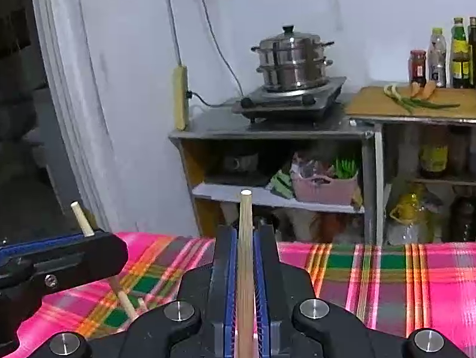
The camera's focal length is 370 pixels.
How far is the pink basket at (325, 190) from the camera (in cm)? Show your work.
Physical size ≈ 21.4 cm
Edges: (293, 188), (356, 191)
Apparent size = sqrt((356 - 293)^2 + (191 - 188)^2) = 63 px
Depth = focal length * physical size / apparent size = 370 * 21.4 / 63 = 125.7 cm
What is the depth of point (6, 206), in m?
2.400
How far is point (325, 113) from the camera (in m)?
1.216
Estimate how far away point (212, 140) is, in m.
1.483
